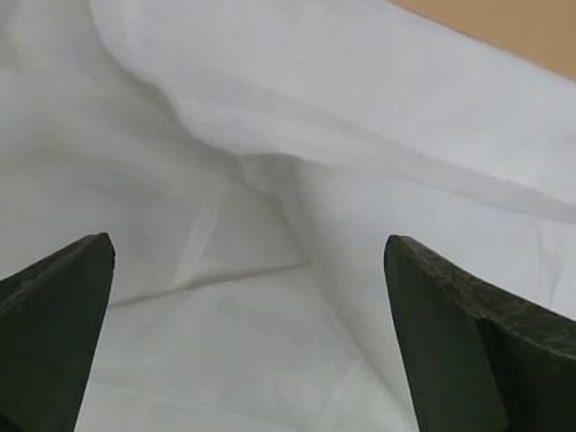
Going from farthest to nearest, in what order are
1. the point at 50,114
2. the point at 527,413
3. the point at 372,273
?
the point at 372,273 → the point at 50,114 → the point at 527,413

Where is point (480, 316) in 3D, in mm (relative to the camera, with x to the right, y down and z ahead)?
(31, 16, 89)

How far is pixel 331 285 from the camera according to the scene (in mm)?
248

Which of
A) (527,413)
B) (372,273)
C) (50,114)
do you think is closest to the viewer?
(527,413)

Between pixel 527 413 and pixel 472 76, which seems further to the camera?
pixel 472 76

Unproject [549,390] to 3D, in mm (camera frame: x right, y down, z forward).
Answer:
(32, 21, 67)

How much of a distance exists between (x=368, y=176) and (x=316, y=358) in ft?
0.28

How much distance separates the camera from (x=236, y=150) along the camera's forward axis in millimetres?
226

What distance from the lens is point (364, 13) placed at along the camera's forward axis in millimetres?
241

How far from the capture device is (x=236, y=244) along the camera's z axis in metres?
0.23

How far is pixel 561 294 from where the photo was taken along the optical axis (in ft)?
0.95

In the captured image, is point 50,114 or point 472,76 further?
point 472,76

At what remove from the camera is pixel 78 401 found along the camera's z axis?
0.13m

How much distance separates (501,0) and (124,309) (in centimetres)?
23.3

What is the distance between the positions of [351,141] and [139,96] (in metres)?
0.10

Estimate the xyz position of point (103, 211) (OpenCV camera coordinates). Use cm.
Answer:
(-7.5, -0.2, 21.7)

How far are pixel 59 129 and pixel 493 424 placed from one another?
0.611 feet

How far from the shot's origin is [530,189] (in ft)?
0.91

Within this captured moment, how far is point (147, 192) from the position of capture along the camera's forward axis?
0.718 ft

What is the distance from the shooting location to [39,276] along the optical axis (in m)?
0.11

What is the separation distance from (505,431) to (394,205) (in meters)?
0.17

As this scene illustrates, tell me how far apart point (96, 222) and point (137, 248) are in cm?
2.0
